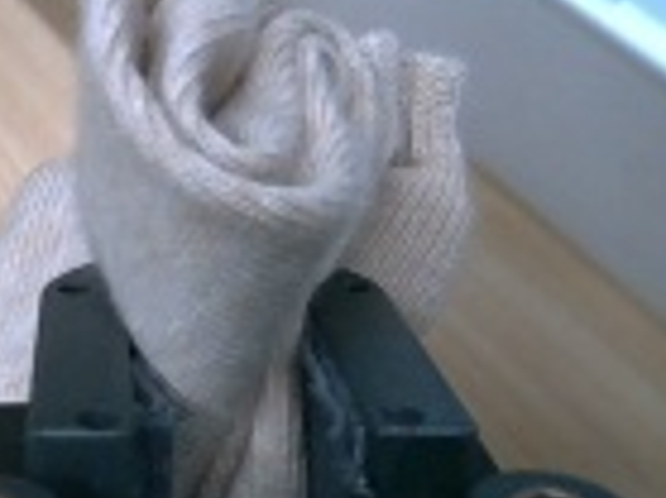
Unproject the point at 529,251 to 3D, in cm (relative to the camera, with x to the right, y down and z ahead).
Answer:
(3.8, 0.1, 22.4)

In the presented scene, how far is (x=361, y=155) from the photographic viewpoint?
8.4 centimetres

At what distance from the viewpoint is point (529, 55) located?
171mm

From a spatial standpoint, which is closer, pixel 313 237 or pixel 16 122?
pixel 313 237

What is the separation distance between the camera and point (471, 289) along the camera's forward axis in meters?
0.221

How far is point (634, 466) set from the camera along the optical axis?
0.670 feet

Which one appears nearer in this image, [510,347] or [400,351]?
[400,351]

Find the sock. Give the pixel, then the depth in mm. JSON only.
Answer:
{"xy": [232, 155], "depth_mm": 78}

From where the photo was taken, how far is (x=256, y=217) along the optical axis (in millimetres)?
76

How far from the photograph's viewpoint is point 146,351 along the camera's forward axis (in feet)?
0.272

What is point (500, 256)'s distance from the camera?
0.734 feet

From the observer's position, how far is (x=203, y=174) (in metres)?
0.075

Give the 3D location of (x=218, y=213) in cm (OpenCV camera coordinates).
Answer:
(-0.8, -0.3, 7.6)

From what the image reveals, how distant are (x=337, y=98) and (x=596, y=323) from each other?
0.142 metres

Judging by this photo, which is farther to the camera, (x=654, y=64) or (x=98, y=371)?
(x=654, y=64)

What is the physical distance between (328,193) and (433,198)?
0.073ft

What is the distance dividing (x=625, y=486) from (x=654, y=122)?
0.252 feet
